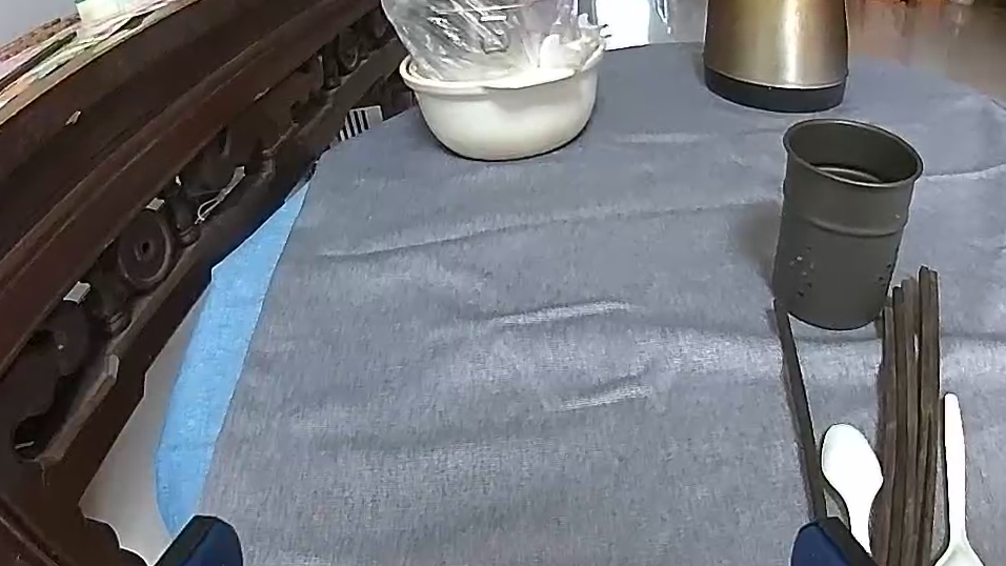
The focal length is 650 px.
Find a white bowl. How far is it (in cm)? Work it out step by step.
Location: (482, 120)
Opposite edges: (420, 110), (594, 104)
Apparent size = sqrt((594 - 420)**2 + (110 - 104)**2) = 174 px
Physical size ~ 15.2 cm
Depth = focal length * physical size / apparent size = 650 * 15.2 / 174 = 56.8 cm
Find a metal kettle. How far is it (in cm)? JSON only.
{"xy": [775, 49], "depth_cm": 54.6}
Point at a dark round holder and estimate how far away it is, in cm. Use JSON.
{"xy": [850, 191], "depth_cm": 29.3}
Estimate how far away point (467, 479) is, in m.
0.310
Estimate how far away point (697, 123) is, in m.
0.576
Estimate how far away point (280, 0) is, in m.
0.555
